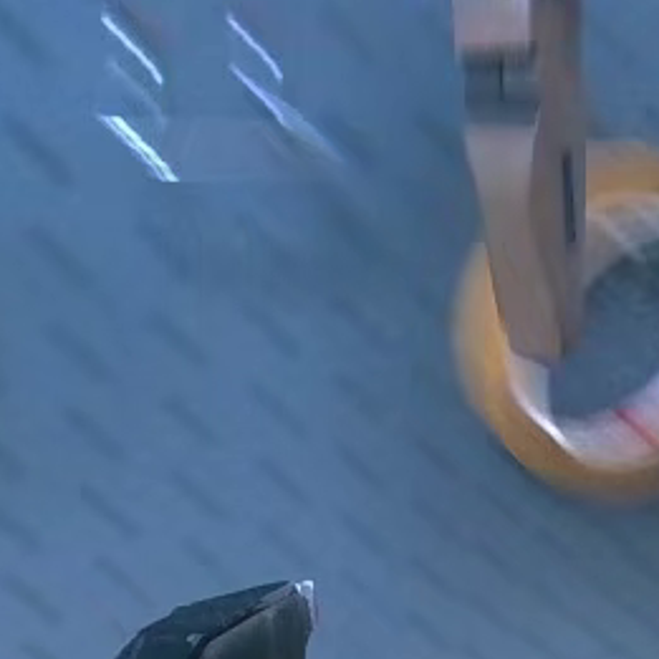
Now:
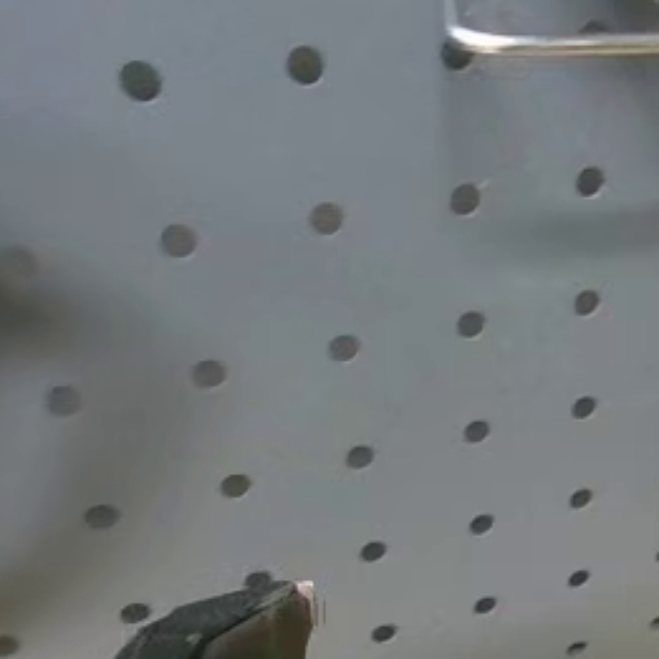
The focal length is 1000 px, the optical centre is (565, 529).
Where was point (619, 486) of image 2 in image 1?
[314, 480]
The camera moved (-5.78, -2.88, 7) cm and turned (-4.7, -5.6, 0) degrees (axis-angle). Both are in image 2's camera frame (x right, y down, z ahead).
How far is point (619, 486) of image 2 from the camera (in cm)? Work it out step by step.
Same point in image 1: (314, 480)
Lens distortion: small
Corrected for the turn = (314, 480) rotated by (4.7, 5.6, 0) degrees = (414, 399)
Parallax in x = 414 - 619 = -205 px
Pixels from centre = 414 - 565 = -151 px
Depth = (focal length * move right - pixels from centre * move ahead) / parallax = (1000 * (-5.78) - (-151) * 7) / (-205) = (-5780 - (-1057)) / (-205) = -4723 / (-205) = 23.0 cm
